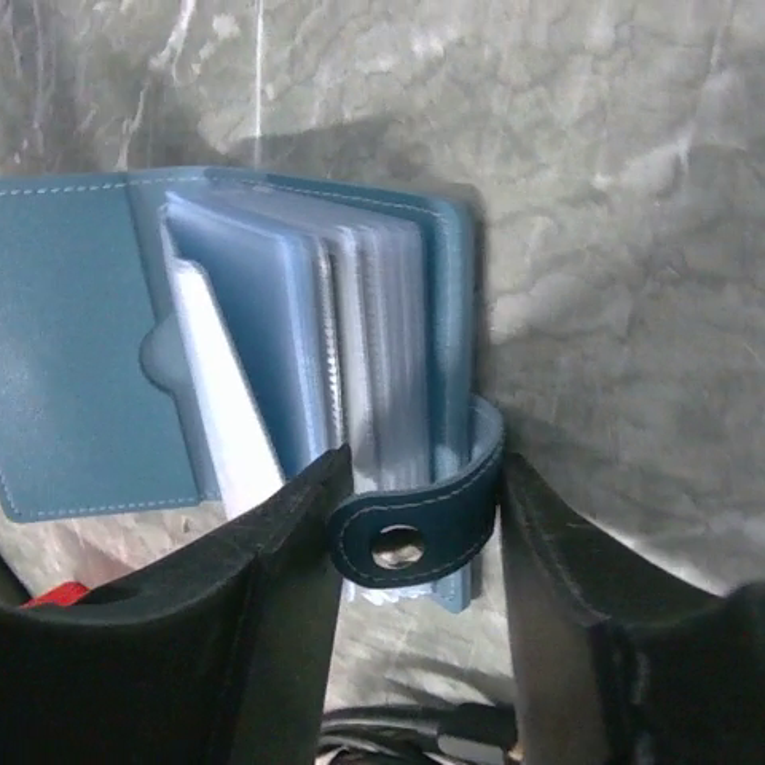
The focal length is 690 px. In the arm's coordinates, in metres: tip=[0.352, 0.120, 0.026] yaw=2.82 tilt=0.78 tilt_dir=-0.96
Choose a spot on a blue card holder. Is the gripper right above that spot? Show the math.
Blue card holder: pixel (26, 254)
Where the gripper would land: (431, 460)
Error right in the image ≈ -0.094 m
Error up in the image ≈ 0.038 m
Image right, in the arm's axes = (cos(yaw), sin(yaw)) = (cos(2.82), sin(2.82)) = (-0.949, 0.316)
Image up, in the arm's axes = (-sin(yaw), cos(yaw)) = (-0.316, -0.949)
Move = error right × image right + error up × image up = -0.094 × (-0.949, 0.316) + 0.038 × (-0.316, -0.949) = (0.077, -0.066) m
Target = tip + move = (0.352, 0.120) + (0.077, -0.066) = (0.429, 0.054) m
Length of the move = √(0.077² + (-0.066)²) = 0.101 m
Lined up (within 0.02 m)? 0.101 ≥ 0.02, so no
